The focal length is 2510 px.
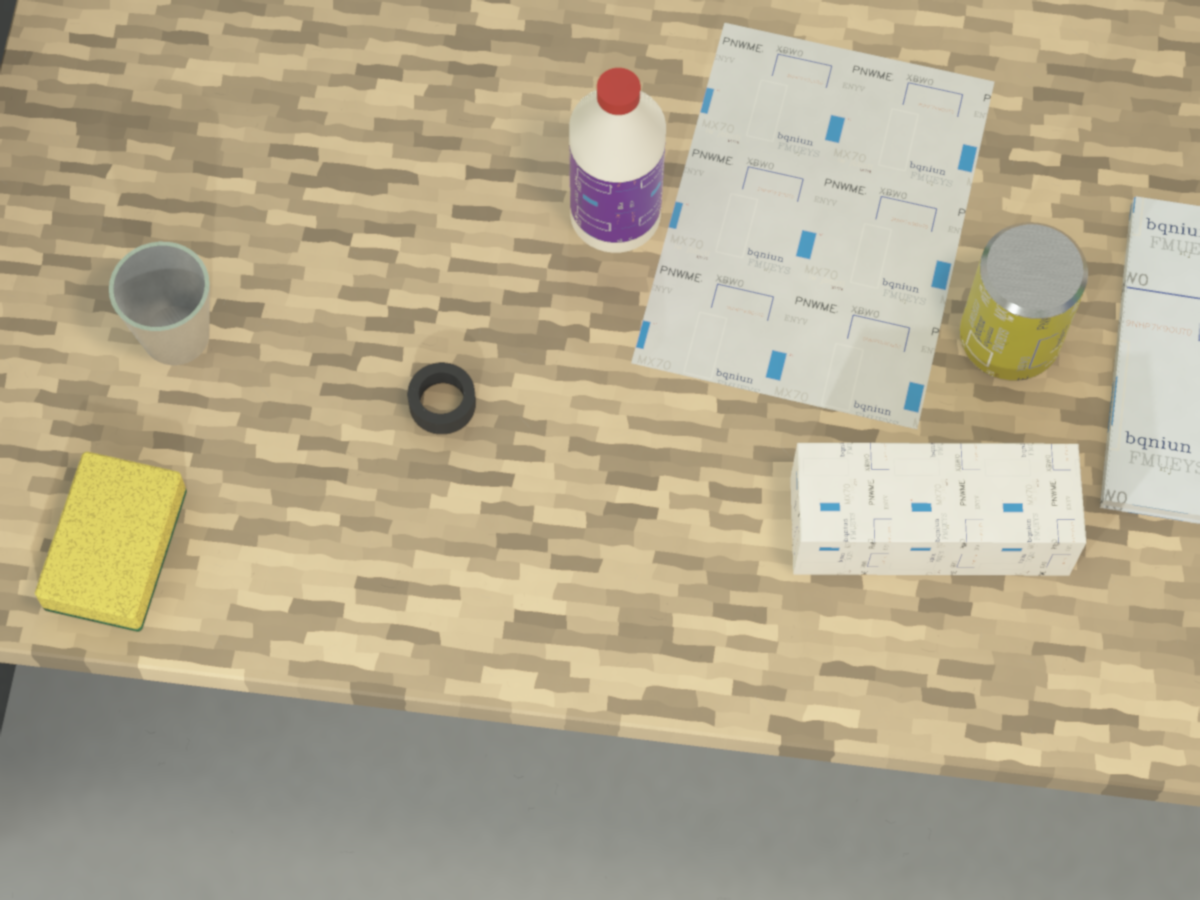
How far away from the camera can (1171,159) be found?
1.88 meters

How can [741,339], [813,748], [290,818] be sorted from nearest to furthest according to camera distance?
[813,748] < [741,339] < [290,818]

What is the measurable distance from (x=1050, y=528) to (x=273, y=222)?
609 mm

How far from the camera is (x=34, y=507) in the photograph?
1.76 metres

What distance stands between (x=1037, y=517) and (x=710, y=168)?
1.238 ft

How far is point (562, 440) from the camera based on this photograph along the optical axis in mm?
1782

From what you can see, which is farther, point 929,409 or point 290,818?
point 290,818

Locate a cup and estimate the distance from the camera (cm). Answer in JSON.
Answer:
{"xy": [164, 300], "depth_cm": 180.9}

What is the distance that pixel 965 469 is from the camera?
1705 millimetres

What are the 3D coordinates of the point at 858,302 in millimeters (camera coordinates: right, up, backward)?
(188, 107, -1826)

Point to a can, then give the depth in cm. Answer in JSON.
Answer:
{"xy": [1023, 300], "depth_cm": 170.5}

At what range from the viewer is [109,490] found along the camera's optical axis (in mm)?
1730

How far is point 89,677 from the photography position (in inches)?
92.74

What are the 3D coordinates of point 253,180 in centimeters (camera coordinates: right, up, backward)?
(-25.7, 20.0, -186.3)

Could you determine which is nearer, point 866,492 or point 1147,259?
point 866,492

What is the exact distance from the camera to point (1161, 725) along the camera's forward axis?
170.2 centimetres

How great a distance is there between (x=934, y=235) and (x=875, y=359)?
0.11m

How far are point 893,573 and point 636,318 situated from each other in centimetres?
26.6

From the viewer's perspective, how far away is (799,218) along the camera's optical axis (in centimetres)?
185.3
